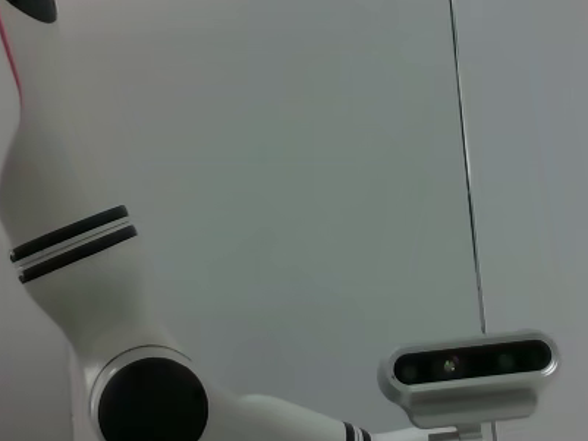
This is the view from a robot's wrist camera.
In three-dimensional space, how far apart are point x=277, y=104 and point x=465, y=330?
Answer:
~0.282 m
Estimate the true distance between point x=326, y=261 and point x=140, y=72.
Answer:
~0.253 m
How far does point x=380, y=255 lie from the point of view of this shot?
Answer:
~0.844 m
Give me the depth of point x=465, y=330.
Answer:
~0.827 m
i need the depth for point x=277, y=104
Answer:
~0.864 m
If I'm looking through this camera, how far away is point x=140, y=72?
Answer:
~0.867 m
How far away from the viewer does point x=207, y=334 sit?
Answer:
~0.835 m
